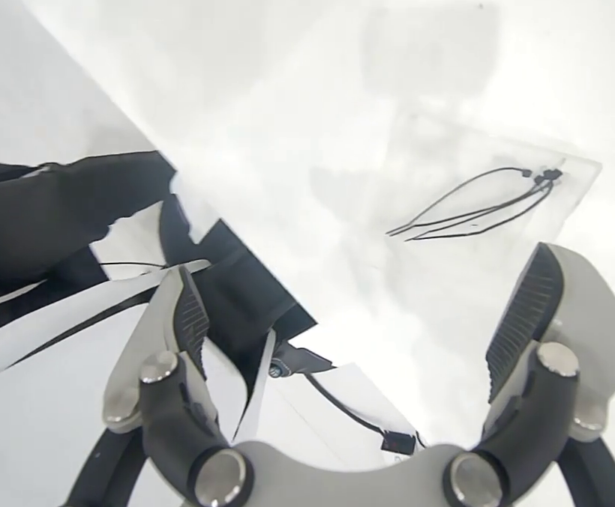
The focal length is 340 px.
Question: Could you estimate how far the white worktop at (293, 23) is from the camera? Reply in plain English.
Answer: Roughly 187 mm.

Question: How far off is point (67, 387) from whoever took this picture? Reply in plain English.
Answer: Point (67, 387) sits about 249 mm away.

Question: Is point (336, 111) nearer the camera than point (124, 160), or is it the reverse? Reply in plain English.
Answer: Point (336, 111).

Question: How far is point (401, 339) from where the picture was taken? Reply in plain English.
Answer: 255 mm, roughly.

Question: What's the z-distance of point (279, 399) from the camera? Reply in plain English.
Answer: 1554 mm from the camera.

Question: depth from camera for point (153, 383)
Reply in plain English.
Answer: Depth: 84 mm.

Question: how far apart the white worktop at (293, 23) and point (401, 339)
Reply in plain English.
Answer: It's about 225 mm.

Question: Compute the depth of point (229, 195) in camera coordinates. Reply in plain English.
Answer: 267 mm or so.

